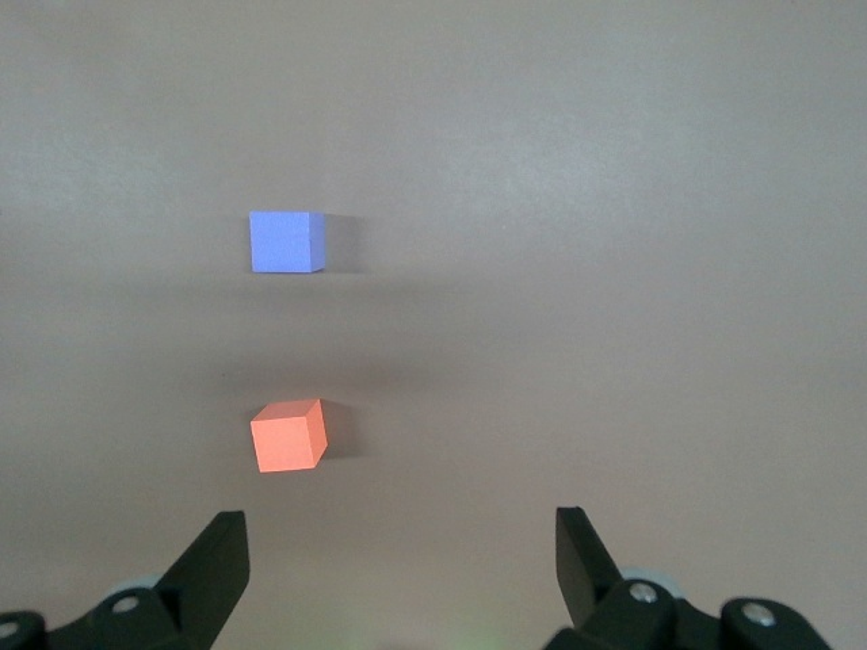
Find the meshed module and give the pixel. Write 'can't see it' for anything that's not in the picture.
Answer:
can't see it
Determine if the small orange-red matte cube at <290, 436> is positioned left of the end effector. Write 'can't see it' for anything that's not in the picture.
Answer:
yes
